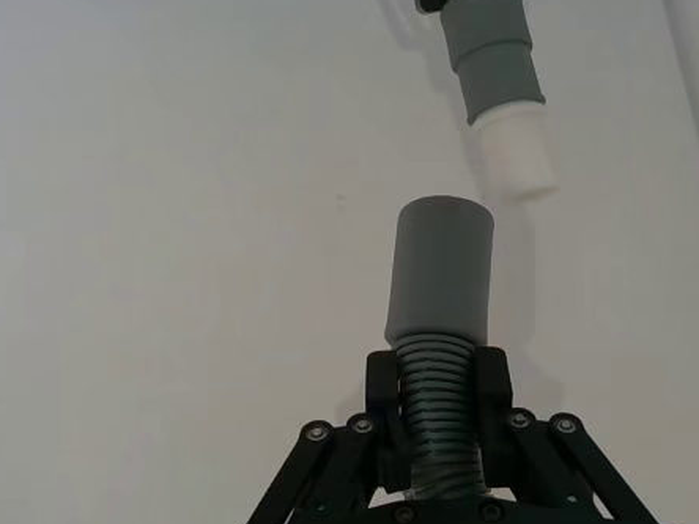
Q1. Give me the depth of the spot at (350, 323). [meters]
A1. 0.242 m

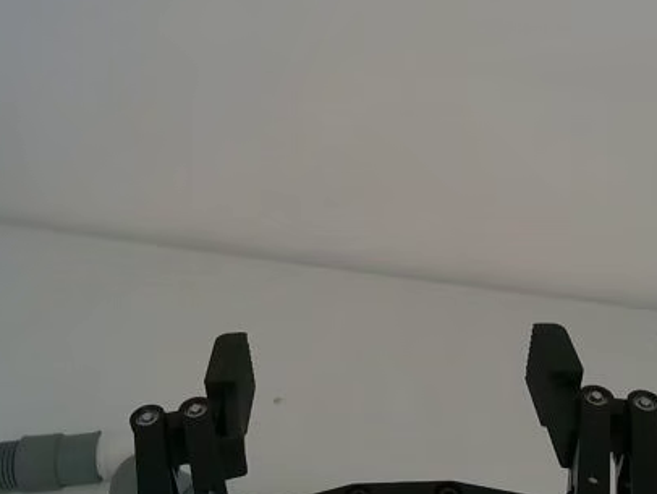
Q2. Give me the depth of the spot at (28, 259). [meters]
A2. 0.489 m

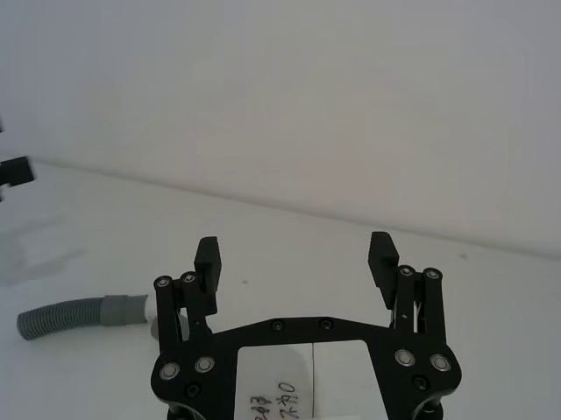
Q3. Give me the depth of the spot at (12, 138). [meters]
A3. 0.528 m

